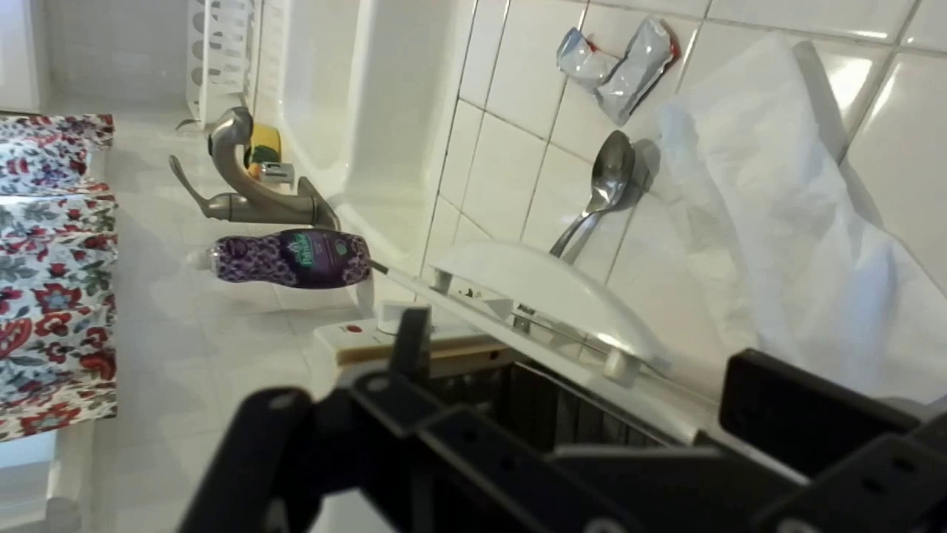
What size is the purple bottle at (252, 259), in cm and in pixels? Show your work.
Real size: about 23.9 cm
Edges: (189, 259), (368, 259)
Size in pixels = 368 - 189 = 179 px
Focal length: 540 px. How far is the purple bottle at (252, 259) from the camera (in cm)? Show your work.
Distance from the camera = focal length * real size / size in pixels = 540 * 23.9 / 179 = 72.1 cm
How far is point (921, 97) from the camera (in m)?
0.250
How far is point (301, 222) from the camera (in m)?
1.003
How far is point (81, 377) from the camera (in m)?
0.539
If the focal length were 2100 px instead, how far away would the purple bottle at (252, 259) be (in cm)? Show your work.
Distance from the camera = focal length * real size / size in pixels = 2100 * 23.9 / 179 = 280.4 cm
